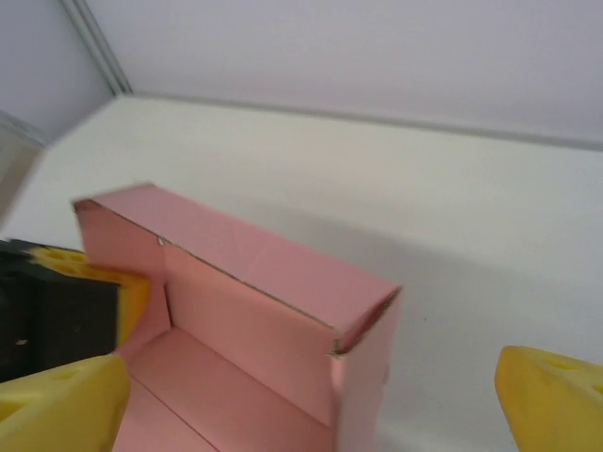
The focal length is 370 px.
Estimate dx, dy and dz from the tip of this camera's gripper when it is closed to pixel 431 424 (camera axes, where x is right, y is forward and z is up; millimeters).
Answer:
(89, 164, -104)

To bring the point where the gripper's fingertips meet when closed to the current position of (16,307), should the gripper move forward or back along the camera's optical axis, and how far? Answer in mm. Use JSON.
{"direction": "forward", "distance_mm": 41}

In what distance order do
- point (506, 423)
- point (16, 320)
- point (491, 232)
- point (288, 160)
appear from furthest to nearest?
1. point (288, 160)
2. point (491, 232)
3. point (506, 423)
4. point (16, 320)

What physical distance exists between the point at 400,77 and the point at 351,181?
15.4 centimetres

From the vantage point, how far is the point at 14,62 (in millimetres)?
537

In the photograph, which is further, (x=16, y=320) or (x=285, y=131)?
(x=285, y=131)

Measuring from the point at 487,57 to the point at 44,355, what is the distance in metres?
0.46

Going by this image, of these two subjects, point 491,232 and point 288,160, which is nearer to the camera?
point 491,232

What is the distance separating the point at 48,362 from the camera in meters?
0.14

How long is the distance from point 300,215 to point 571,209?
0.27m

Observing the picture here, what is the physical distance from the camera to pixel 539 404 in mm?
79

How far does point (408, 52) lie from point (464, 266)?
264 mm

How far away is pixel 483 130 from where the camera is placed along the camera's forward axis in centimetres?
45.8

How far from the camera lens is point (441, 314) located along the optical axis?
0.31 m

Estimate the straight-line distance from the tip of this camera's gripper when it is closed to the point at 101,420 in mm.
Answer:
50

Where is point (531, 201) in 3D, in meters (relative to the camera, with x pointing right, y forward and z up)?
(0.233, 0.373, 0.025)

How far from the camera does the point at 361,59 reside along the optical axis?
0.47 meters

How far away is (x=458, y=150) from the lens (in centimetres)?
43.9

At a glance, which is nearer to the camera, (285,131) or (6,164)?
(6,164)

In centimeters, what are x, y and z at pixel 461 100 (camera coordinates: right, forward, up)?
(19.3, 44.8, 15.4)

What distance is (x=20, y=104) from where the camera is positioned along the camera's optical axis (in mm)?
555

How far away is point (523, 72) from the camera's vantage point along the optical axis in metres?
0.39

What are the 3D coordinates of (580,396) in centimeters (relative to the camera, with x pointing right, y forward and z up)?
(5.1, 6.7, -3.2)

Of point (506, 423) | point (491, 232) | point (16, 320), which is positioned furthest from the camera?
point (491, 232)

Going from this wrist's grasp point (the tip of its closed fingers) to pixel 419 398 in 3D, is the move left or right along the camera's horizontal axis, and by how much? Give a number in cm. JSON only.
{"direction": "right", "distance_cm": 8.5}

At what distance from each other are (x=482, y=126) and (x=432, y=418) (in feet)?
1.16

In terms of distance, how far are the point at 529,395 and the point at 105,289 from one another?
16.5cm
